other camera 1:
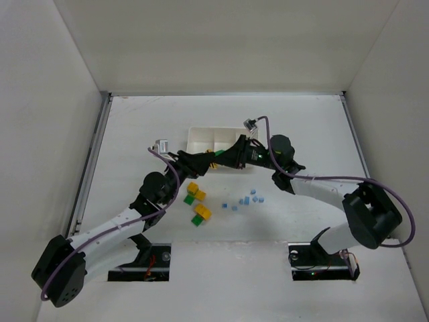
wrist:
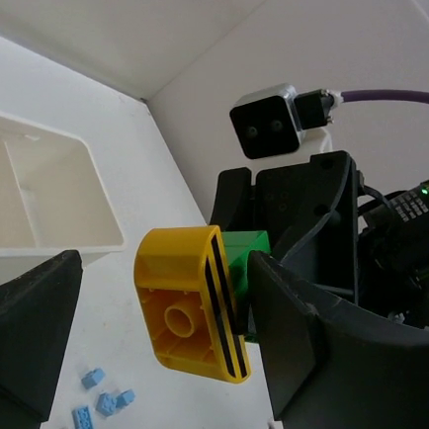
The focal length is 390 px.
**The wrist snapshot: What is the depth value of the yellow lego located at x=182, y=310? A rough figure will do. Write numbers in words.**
Six inches

